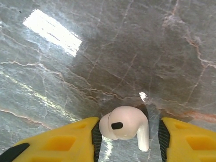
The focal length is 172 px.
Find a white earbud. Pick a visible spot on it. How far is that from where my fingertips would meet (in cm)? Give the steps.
Where the fingertips would meet: pixel (130, 125), depth ≈ 9.3 cm
White earbud: pixel (119, 123), depth ≈ 7.6 cm
Ahead = object depth - fingertip depth = 7.6 - 9.3 = -1.7 cm
Right of the fingertips ≈ -0.5 cm
Down from the fingertips ≈ -0.7 cm
Distance = √(ahead² + right² + down²) = √((-1.7)² + (-0.5)² + (-0.7)²) = 1.9 cm
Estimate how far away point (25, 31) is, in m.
0.073
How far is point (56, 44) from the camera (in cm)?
7.5
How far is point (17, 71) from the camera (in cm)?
8.1
